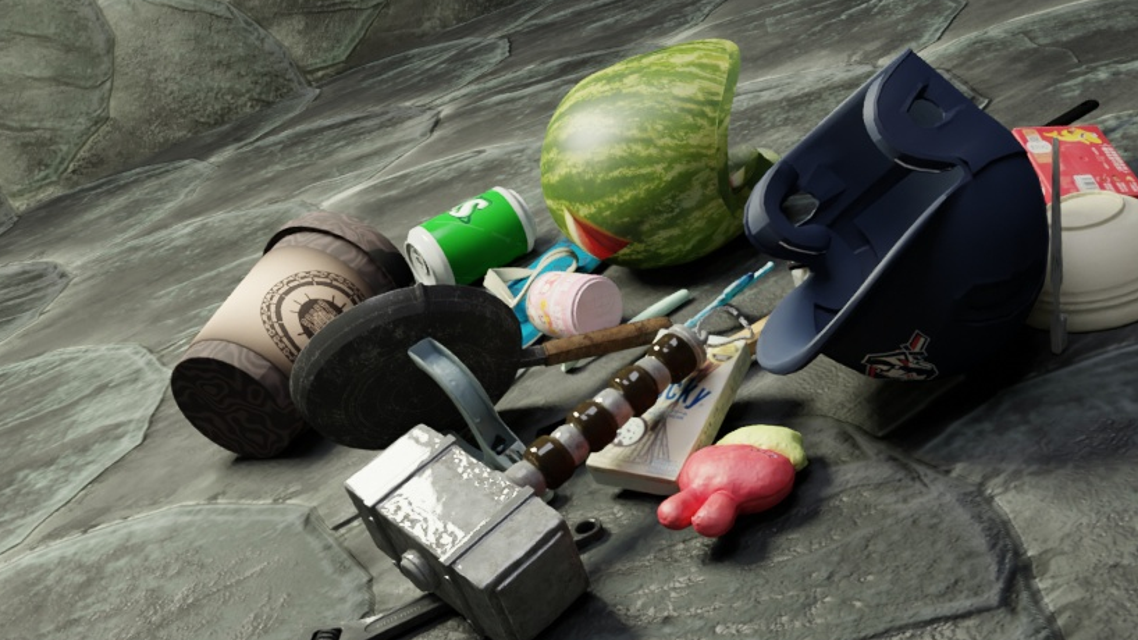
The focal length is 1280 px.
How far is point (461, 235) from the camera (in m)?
1.463
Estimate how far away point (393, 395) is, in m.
1.116
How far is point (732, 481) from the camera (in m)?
0.908
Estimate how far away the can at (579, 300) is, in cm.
126.9
